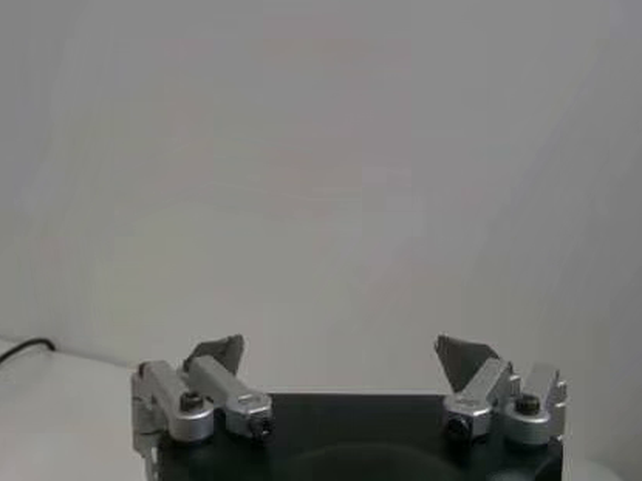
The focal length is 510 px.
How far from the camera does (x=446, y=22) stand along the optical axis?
48.7 centimetres

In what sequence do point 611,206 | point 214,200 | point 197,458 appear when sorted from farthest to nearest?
1. point 214,200
2. point 611,206
3. point 197,458

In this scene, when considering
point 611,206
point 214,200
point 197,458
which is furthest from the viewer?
point 214,200

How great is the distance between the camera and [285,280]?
547mm

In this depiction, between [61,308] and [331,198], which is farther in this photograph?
[61,308]

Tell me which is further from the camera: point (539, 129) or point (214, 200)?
point (214, 200)

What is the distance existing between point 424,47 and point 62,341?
0.53 meters

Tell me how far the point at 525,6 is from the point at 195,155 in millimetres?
360

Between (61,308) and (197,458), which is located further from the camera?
(61,308)

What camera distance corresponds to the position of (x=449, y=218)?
1.656ft

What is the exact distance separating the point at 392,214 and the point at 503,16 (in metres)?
0.21

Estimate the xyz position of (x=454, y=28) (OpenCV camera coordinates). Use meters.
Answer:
(0.127, -0.203, 0.486)

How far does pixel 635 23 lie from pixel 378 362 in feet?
1.31

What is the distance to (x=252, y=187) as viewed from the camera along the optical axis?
1.788 feet

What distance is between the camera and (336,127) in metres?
0.52

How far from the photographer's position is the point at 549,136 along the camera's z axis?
1.567 feet

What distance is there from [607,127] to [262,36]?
34.7 centimetres

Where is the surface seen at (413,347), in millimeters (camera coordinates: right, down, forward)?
(94, 109, 526)

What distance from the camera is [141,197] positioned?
22.58 inches

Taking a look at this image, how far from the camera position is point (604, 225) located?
47.6 cm

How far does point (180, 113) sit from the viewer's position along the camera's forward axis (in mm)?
556

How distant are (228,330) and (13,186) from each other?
0.32 metres

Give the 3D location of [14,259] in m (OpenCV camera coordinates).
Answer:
(-0.372, 0.023, 0.617)
